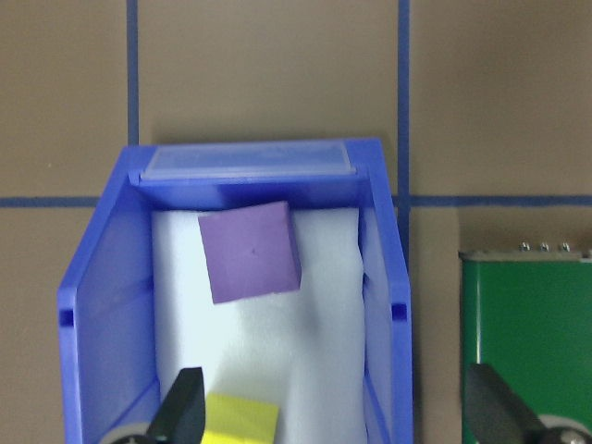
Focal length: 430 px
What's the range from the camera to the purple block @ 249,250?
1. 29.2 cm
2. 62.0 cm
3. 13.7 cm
1.
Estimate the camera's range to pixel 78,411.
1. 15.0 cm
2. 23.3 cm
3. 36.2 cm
2.
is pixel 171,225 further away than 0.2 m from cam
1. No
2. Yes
2.
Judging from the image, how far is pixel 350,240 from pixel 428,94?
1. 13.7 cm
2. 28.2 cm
1.
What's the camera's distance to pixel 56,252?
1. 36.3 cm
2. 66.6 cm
1.
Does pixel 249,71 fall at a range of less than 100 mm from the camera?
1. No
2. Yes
1.
